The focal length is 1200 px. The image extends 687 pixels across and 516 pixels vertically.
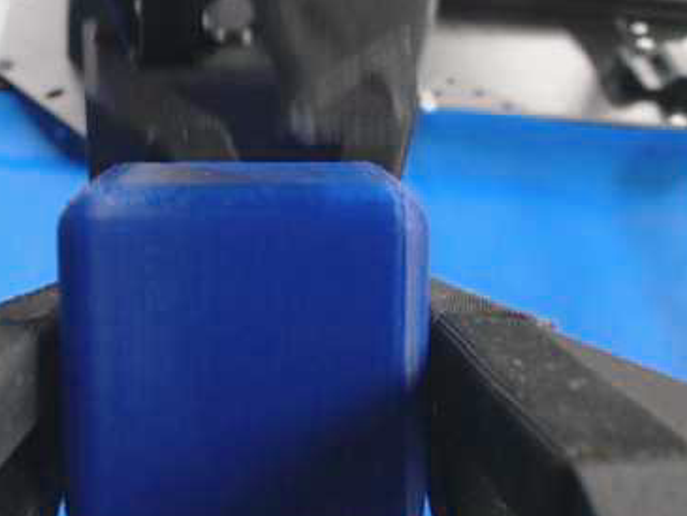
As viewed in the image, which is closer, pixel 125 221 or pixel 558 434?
pixel 558 434

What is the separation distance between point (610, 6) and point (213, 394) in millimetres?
754

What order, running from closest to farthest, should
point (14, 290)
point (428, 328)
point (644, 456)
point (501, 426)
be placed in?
point (644, 456), point (501, 426), point (428, 328), point (14, 290)

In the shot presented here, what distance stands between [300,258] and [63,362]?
31mm

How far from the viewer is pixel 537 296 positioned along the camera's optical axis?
613mm

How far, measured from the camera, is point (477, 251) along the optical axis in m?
0.632

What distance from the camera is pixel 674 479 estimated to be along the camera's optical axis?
0.304 feet

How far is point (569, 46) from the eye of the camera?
2.638 feet

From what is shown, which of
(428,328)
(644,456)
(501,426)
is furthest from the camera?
(428,328)

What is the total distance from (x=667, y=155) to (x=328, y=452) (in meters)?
0.597

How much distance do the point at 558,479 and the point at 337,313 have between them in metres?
0.040

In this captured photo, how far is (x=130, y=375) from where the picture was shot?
136 millimetres

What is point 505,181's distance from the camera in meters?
0.678

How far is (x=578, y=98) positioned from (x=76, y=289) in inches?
25.90

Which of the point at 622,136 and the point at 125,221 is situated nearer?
the point at 125,221

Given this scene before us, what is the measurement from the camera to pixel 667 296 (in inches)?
24.80

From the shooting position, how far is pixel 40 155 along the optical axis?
24.69 inches

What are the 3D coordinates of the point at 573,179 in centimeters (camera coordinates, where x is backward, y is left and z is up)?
(-68.8, -12.8, 4.4)

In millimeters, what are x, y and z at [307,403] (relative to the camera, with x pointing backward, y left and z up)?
(-137, 4, -17)

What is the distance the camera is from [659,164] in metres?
0.700

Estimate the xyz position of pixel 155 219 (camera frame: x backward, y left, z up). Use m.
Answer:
(-0.134, 0.021, 0.004)

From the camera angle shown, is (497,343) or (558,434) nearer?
(558,434)
